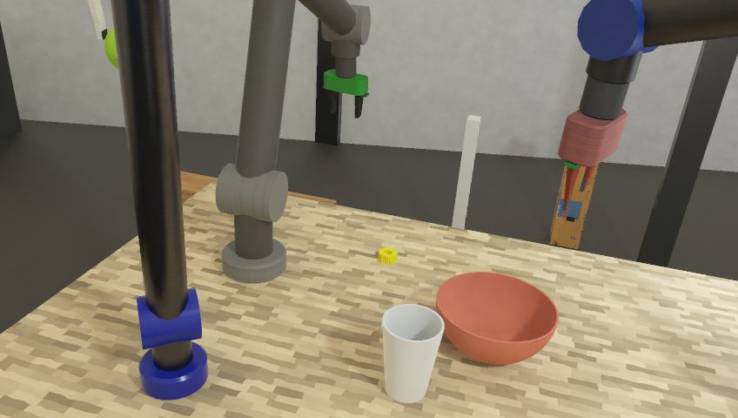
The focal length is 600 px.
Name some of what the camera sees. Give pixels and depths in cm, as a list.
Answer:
- gear [387,255]: 109.4 cm
- cup [408,354]: 74.1 cm
- bowl [496,316]: 94.9 cm

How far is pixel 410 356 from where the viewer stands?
2.435 ft

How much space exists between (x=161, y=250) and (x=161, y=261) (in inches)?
0.65

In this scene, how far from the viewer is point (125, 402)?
0.76m

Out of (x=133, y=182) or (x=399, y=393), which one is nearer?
(x=133, y=182)

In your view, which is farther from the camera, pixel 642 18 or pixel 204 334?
pixel 204 334

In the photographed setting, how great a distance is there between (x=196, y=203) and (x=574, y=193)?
1768mm

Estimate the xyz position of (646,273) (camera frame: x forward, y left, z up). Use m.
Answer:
(1.127, -0.520, -0.122)

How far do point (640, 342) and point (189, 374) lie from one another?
673 millimetres

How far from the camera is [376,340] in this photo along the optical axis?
899mm

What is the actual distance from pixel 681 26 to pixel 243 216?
679 millimetres

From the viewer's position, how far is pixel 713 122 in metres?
1.96

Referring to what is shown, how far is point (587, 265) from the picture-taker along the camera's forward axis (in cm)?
114.2

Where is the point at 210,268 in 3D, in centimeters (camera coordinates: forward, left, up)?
(104.7, 27.7, -10.4)

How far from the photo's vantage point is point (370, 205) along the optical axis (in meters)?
2.91

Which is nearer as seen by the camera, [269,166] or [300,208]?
[269,166]

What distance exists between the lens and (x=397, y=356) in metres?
0.75

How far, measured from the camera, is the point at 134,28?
1.720ft
